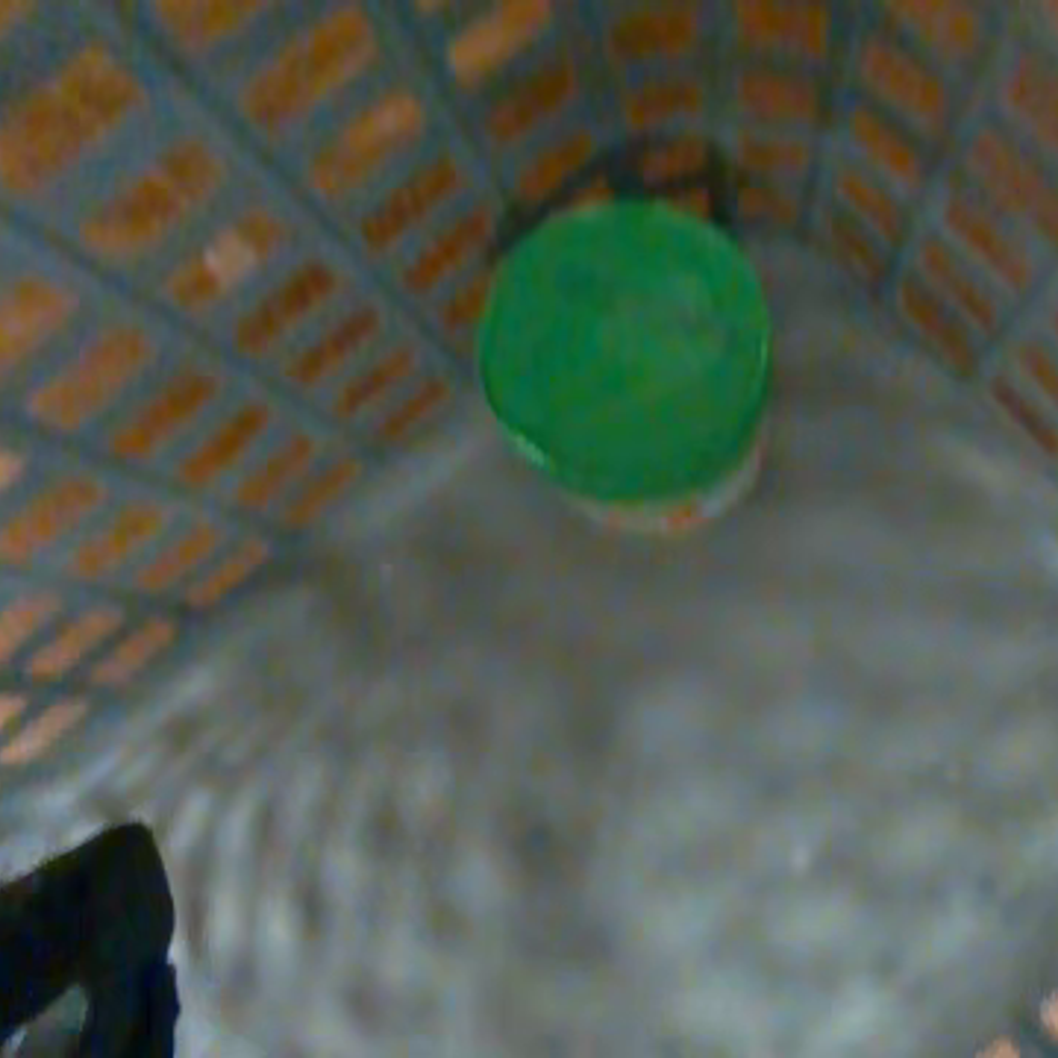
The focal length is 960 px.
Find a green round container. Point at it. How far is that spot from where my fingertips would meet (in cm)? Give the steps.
Where the fingertips would meet: at (636, 868), depth: about 9.5 cm
Green round container: at (627, 310), depth: about 21.1 cm
Ahead = object depth - fingertip depth = 21.1 - 9.5 = 11.6 cm
Right of the fingertips: about -0.3 cm
Down from the fingertips: about -8.3 cm
Distance = sqrt(ahead^2 + right^2 + down^2) = sqrt(11.6^2 + (-0.3)^2 + (-8.3)^2) = 14.3 cm
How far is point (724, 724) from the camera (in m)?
0.276
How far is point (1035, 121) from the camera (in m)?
0.173
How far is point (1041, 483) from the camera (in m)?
0.266
